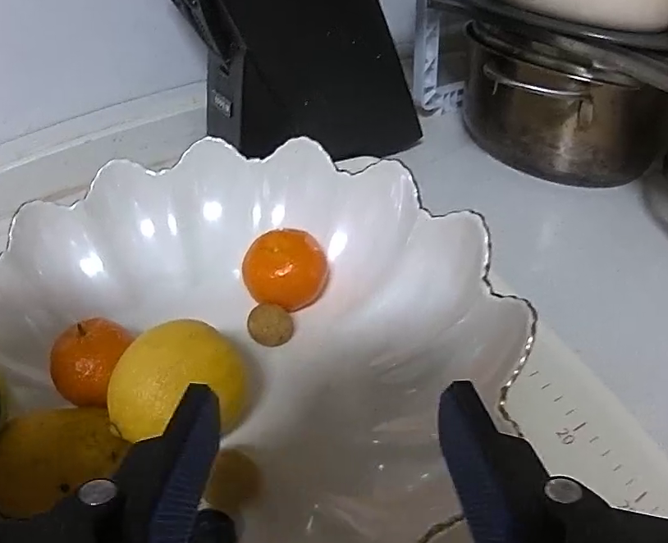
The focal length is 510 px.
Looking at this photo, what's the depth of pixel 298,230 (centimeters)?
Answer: 27.6 centimeters.
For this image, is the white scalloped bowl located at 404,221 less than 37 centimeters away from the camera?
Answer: Yes.
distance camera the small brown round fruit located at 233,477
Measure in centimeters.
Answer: 20.2 centimeters.
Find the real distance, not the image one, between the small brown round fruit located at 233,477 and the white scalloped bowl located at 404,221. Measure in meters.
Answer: 0.153 meters.
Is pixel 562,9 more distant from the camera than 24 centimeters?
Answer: Yes.
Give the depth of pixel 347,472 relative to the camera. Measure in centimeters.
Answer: 20.4 centimeters.
